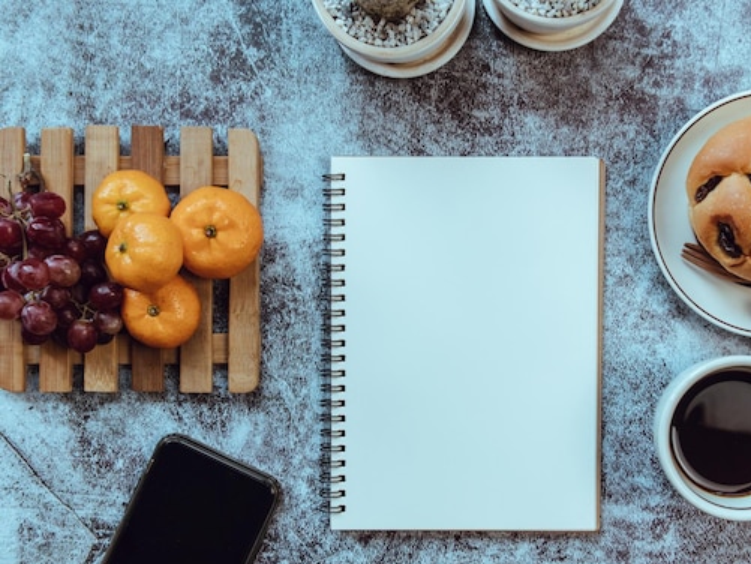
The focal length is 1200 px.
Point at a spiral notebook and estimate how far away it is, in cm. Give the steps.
Location: (465, 342)
Edges: (459, 528), (468, 159)
Size in the image = √((468 − 459)² + (528 − 159)²) = 369 px
Actual size ≈ 21.3 cm
Depth = focal length × actual size / size in the image = 1200 × 21.3 / 369 = 69.3 cm
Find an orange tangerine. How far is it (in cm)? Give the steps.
Location: (218, 231)
Edges: (197, 189), (239, 272)
Size in the image = √((239 − 197)² + (272 − 189)²) = 93 px
Actual size ≈ 5.0 cm
Depth = focal length × actual size / size in the image = 1200 × 5.0 / 93 = 64.5 cm
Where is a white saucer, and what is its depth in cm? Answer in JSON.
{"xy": [681, 233], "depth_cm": 67.6}
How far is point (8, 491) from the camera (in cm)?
70.3
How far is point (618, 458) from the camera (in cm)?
70.0
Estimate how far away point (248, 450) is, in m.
0.699
